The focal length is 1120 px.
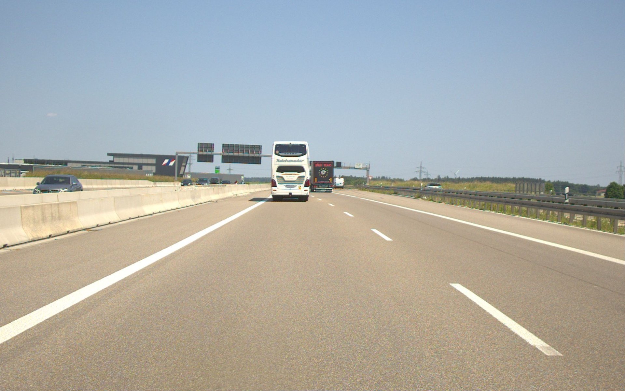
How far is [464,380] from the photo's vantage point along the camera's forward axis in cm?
837

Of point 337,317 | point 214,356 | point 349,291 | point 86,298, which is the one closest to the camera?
point 214,356

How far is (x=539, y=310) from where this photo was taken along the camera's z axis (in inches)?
516

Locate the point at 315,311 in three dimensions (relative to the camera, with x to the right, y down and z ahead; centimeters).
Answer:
(6, 134, 1267)

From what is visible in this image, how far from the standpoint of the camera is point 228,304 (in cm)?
1325

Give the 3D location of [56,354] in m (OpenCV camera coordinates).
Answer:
(-2.16, 1.37, 9.49)

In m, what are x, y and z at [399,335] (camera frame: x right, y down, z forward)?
(0.86, 1.38, 10.80)

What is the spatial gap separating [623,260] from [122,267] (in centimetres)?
954

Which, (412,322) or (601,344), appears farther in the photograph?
(412,322)

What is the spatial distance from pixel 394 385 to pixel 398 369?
0.75m

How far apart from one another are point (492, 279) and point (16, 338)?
8.70 m

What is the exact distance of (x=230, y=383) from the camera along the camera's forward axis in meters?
8.23

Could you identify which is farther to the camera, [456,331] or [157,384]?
[456,331]

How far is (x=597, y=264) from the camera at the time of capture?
20.4m

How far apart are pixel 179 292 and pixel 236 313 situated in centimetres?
230

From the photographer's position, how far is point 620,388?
26.7ft

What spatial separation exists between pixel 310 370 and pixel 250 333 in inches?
82.7

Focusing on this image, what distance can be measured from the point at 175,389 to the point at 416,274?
1006cm

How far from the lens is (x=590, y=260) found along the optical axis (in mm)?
21385

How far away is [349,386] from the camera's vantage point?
8167 mm

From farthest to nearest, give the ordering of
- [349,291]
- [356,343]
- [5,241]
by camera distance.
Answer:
[5,241], [349,291], [356,343]

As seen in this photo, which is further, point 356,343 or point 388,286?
point 388,286

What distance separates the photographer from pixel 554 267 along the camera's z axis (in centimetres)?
1944
